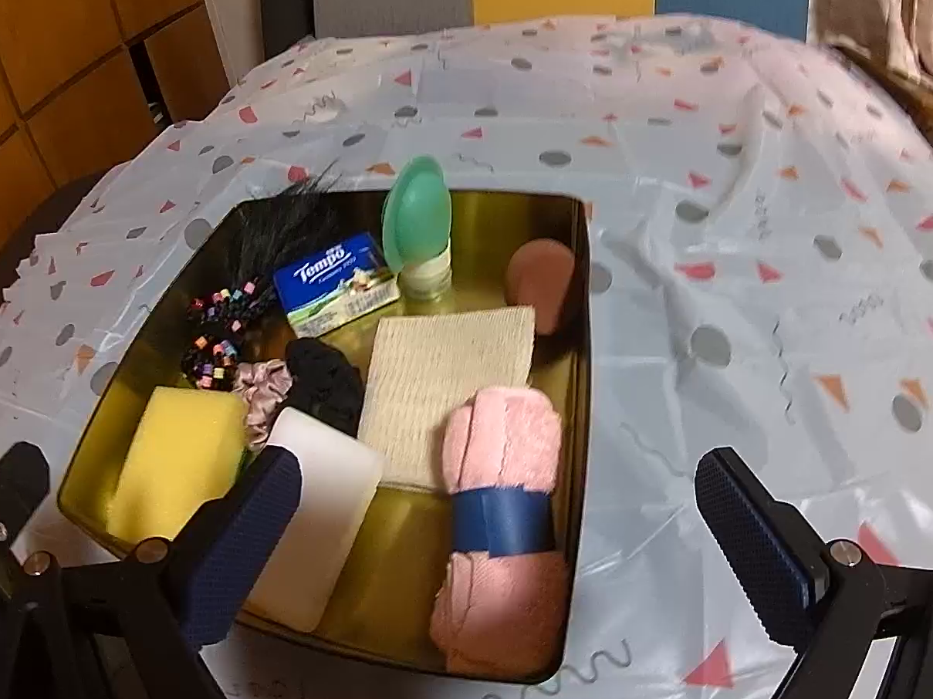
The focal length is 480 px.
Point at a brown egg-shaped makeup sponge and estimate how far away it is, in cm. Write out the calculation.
Pixel: (541, 268)
Opposite edges: (536, 239), (546, 335)
Span in the image = √((546 - 536)² + (335 - 239)²) = 97 px
Actual span ≈ 5.8 cm
Depth = focal length · actual span / span in the image = 480 · 5.8 / 97 = 28.7 cm
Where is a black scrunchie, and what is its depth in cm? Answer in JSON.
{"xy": [327, 390], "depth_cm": 23.1}
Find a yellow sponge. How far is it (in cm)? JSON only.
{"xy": [185, 452], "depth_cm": 21.0}
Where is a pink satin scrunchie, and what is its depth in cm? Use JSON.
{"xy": [262, 386], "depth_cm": 23.5}
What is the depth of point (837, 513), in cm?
19.6
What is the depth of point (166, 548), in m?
0.062
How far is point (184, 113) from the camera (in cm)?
104.9
